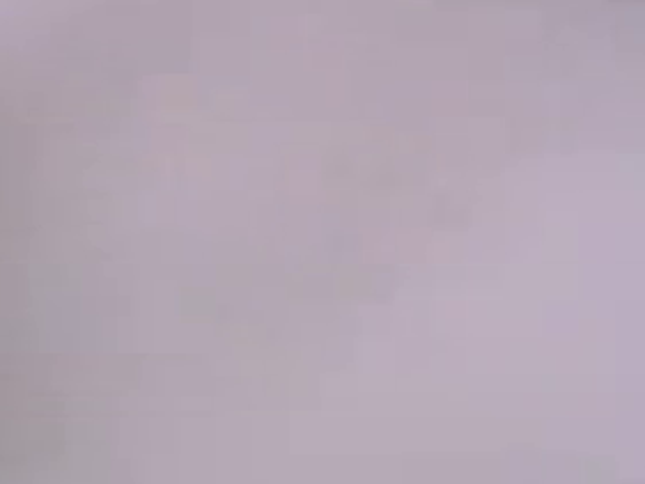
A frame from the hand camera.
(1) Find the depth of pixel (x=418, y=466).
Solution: Close to 11.7 inches.
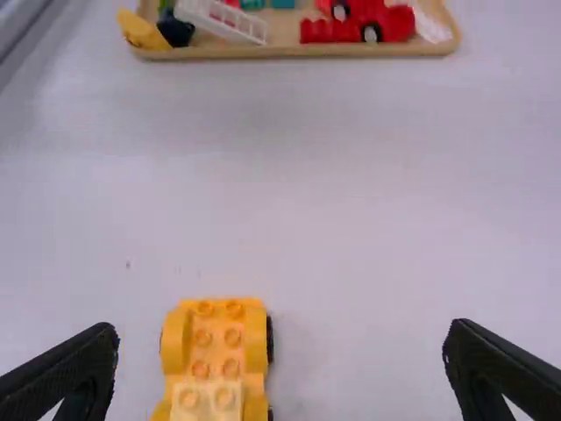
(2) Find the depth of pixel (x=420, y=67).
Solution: Close to 14.6 inches.
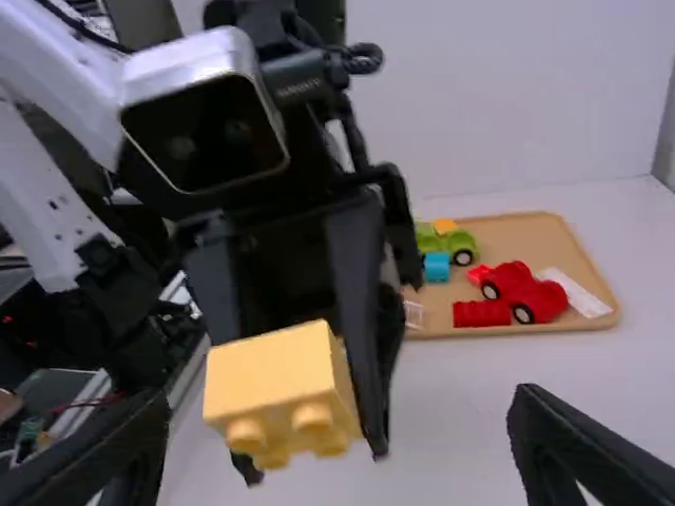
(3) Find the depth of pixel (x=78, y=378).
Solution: Close to 21.9 inches.
